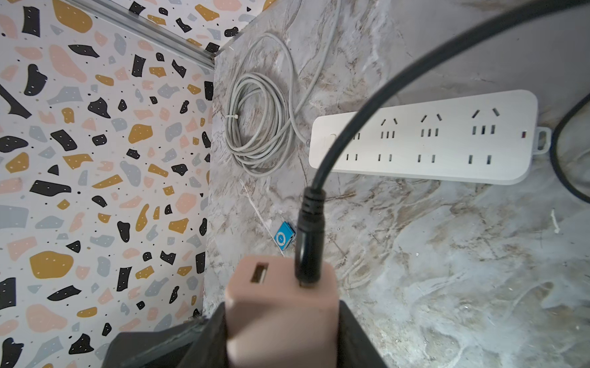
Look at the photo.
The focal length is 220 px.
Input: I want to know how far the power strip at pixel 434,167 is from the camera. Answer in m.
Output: 0.233 meters.
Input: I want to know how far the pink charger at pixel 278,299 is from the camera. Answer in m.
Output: 0.070 meters.
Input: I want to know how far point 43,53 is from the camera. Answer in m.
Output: 0.432 meters.
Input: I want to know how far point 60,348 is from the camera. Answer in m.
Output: 0.442 meters.
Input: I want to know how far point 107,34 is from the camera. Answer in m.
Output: 0.508 meters.
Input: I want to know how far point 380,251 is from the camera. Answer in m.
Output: 0.292 meters.
